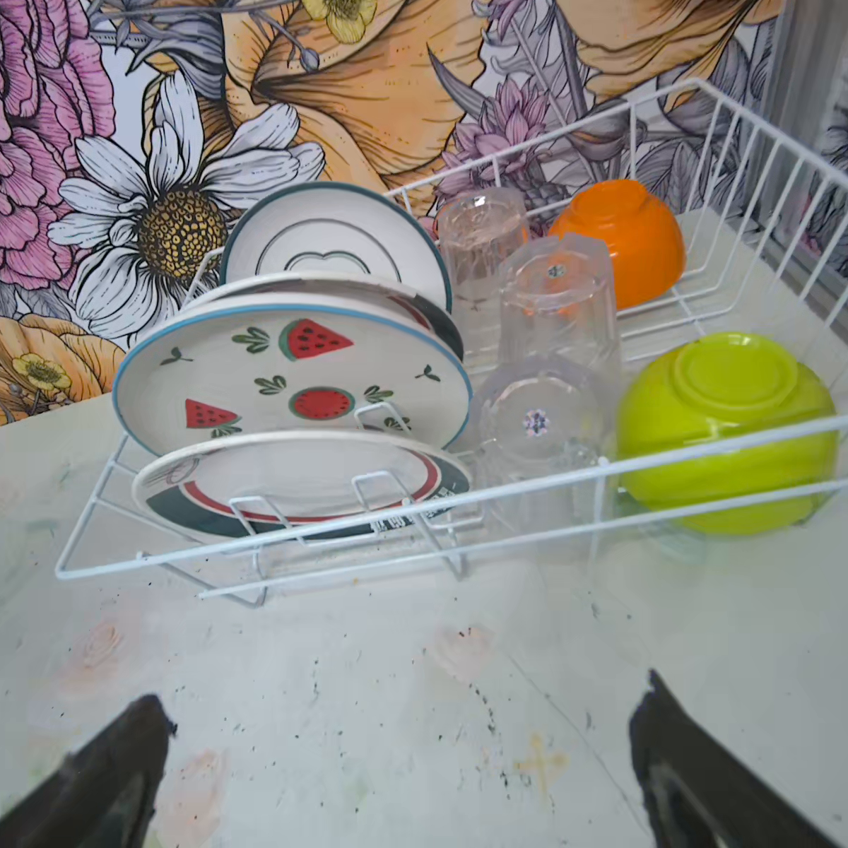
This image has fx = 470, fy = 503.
[request] Toward the orange bowl located at (612, 213), how far does the dish rack located at (734, 290) need to go in each camera direction: left/right, up/down, forward/back?
[reply] Left by 11.3 cm, up by 4.5 cm and back by 2.9 cm.
[request] Would the gripper be moving away from the green bowl located at (730, 386) if it traveled left?
[reply] Yes.
[request] To reach where the orange bowl located at (612, 213) sits, must the green bowl located at (730, 386) move closer to the camera or farther from the camera?
[reply] Farther.
[request] Compared to the orange bowl located at (612, 213), is the green bowl located at (730, 386) down or up on screen?
[reply] Down.
